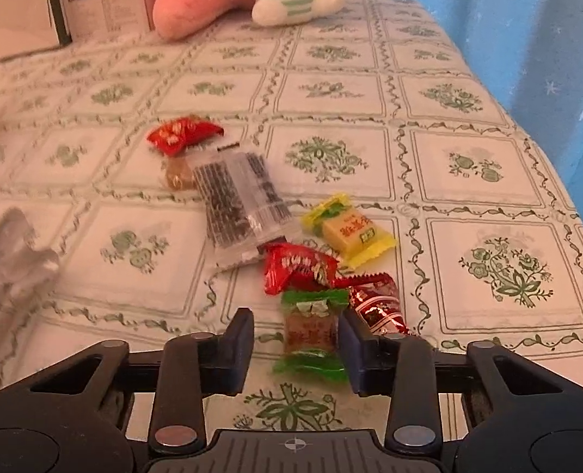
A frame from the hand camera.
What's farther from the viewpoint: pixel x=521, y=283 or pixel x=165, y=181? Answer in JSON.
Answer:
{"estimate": "pixel x=165, y=181"}
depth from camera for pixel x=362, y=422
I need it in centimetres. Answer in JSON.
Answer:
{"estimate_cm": 15.1}
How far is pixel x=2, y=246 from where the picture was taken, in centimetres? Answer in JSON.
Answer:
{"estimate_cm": 17.2}
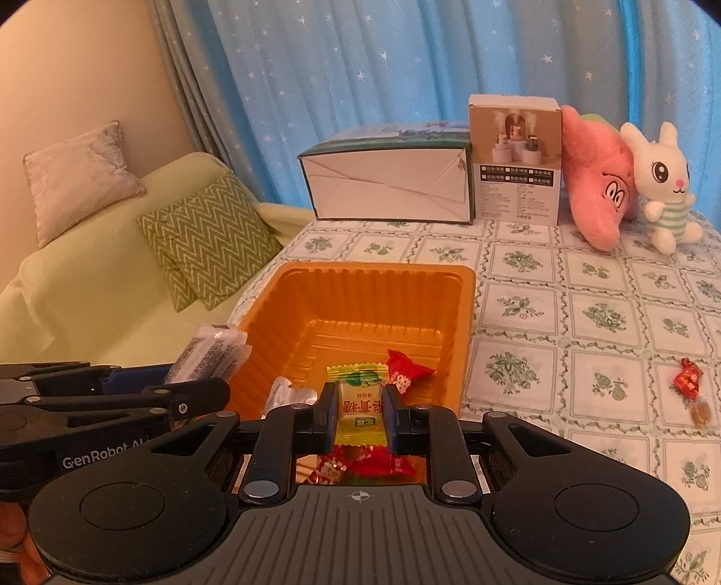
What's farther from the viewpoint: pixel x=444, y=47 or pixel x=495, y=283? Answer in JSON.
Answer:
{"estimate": "pixel x=444, y=47"}
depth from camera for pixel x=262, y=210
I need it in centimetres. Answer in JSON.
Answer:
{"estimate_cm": 119.7}
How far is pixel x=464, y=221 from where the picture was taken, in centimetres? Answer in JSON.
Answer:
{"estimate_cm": 48.4}
